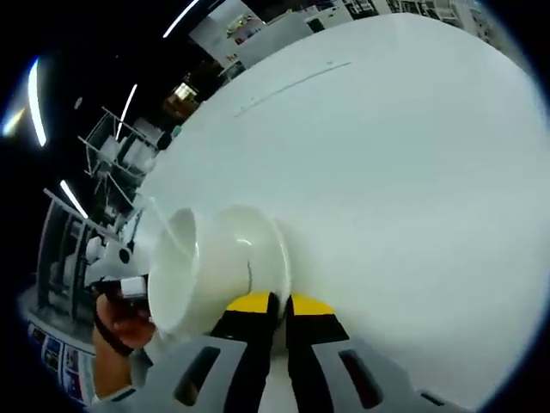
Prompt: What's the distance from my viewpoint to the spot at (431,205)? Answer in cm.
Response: 9.5 cm

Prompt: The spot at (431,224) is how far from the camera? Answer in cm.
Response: 9.0 cm

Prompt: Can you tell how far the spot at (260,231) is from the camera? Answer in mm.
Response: 154 mm

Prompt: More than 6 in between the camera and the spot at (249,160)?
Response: yes

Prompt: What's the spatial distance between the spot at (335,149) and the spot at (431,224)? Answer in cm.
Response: 11.5 cm

